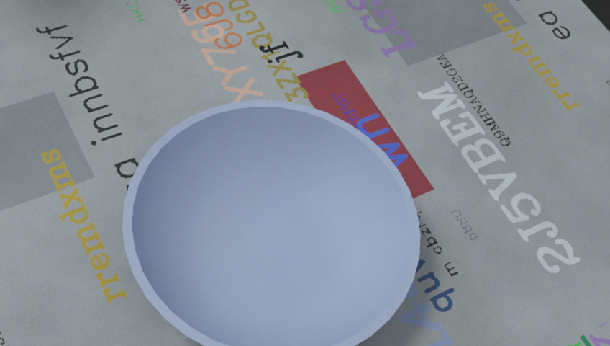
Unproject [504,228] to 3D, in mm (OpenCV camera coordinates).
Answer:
(76, 21, 315)

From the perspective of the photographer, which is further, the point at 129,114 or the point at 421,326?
the point at 129,114

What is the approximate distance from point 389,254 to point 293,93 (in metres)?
0.086

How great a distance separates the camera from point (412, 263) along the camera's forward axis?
0.271 meters

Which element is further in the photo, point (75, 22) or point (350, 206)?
point (75, 22)

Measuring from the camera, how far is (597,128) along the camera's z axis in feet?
1.144

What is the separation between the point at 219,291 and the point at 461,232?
0.095 metres

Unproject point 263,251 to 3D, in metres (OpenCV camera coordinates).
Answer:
(-0.014, 0.028, 0.289)

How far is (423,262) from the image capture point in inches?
11.85

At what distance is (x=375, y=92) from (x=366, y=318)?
0.363ft

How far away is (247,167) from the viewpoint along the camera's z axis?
0.302m

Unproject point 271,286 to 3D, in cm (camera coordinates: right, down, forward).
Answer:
(-1.1, 3.9, 28.2)

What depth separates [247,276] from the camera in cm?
28.3

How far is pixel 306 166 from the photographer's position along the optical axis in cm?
30.4

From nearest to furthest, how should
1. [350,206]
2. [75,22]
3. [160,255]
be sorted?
[160,255], [350,206], [75,22]

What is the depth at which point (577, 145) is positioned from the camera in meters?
0.342

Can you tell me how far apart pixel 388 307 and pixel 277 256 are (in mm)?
47

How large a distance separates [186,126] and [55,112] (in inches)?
2.34

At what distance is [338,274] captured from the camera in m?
0.288

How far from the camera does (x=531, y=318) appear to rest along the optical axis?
29.6 centimetres

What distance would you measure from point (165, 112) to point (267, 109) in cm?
4.6

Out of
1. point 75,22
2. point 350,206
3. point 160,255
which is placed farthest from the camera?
point 75,22
